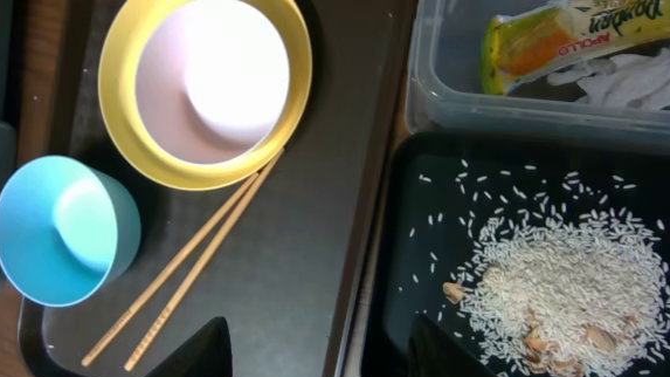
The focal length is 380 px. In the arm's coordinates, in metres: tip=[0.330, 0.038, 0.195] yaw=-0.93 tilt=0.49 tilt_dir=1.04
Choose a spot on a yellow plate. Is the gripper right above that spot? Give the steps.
Yellow plate: pixel (135, 31)
Where the gripper would land: (366, 260)
Gap right in the picture ≈ -0.195 m
Gap up in the picture ≈ 0.190 m
Picture right, in the arm's axes = (cos(yaw), sin(yaw)) = (cos(-0.93), sin(-0.93)) = (0.598, -0.802)
Picture up, in the arm's axes = (-sin(yaw), cos(yaw)) = (0.802, 0.598)
Move = gap right · picture right + gap up · picture up = -0.195 · (0.598, -0.802) + 0.190 · (0.802, 0.598) = (0.036, 0.270) m
Target = tip + move = (0.330, 0.038) + (0.036, 0.270) = (0.366, 0.308) m
Length of the move = √(0.036² + 0.270²) = 0.272 m
Lined up (within 0.02 m)? 0.272 ≥ 0.02, so no
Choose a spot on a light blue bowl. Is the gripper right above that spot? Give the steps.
Light blue bowl: pixel (67, 226)
Where the gripper would land: (366, 260)
Gap right in the picture ≈ -0.277 m
Gap up in the picture ≈ 0.022 m
Picture right, in the arm's axes = (cos(yaw), sin(yaw)) = (cos(-0.93), sin(-0.93)) = (0.598, -0.802)
Picture up, in the arm's axes = (-sin(yaw), cos(yaw)) = (0.802, 0.598)
Move = gap right · picture right + gap up · picture up = -0.277 · (0.598, -0.802) + 0.022 · (0.802, 0.598) = (-0.148, 0.235) m
Target = tip + move = (0.330, 0.038) + (-0.148, 0.235) = (0.182, 0.273) m
Length of the move = √((-0.148)² + 0.235²) = 0.278 m
Lined up (within 0.02 m)? 0.278 ≥ 0.02, so no
